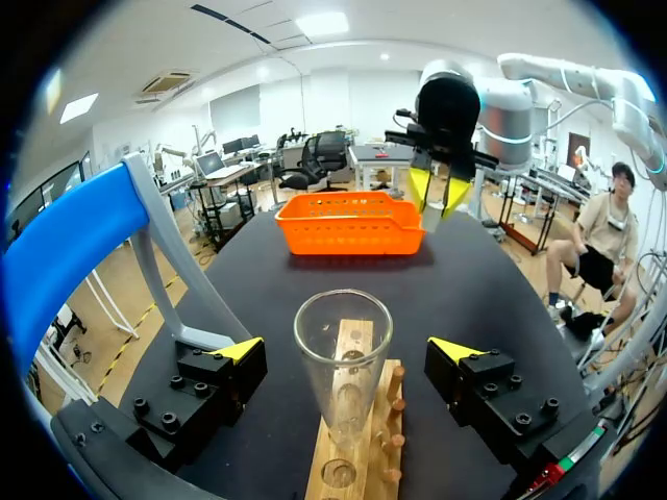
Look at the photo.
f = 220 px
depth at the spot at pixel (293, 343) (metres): 0.28
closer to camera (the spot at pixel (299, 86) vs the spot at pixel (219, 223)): spot at pixel (219, 223)
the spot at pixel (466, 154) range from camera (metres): 0.20
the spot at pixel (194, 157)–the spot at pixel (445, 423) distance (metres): 2.96
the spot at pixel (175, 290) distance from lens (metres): 1.55
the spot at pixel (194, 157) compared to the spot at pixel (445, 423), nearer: spot at pixel (445, 423)
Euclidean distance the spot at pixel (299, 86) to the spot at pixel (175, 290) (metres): 4.93
